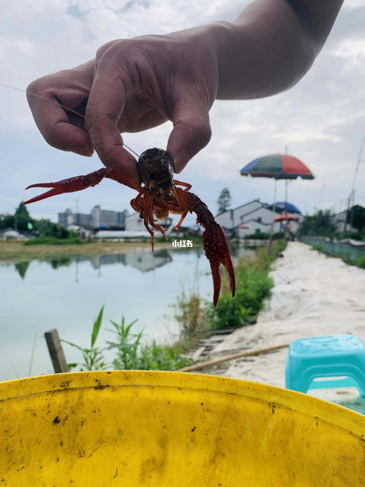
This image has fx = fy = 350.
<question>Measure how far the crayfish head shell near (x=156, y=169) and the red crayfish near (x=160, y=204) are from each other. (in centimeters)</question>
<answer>2.8 centimeters</answer>
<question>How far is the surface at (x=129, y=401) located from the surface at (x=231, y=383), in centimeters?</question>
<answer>8.6 centimeters</answer>
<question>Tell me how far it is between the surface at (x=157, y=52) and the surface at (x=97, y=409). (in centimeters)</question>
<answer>28.9 centimeters</answer>
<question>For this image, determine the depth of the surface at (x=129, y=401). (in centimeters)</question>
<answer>29.3 centimeters</answer>
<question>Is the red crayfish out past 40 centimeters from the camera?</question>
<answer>no</answer>
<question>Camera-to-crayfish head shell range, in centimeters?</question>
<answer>26.9 centimeters</answer>
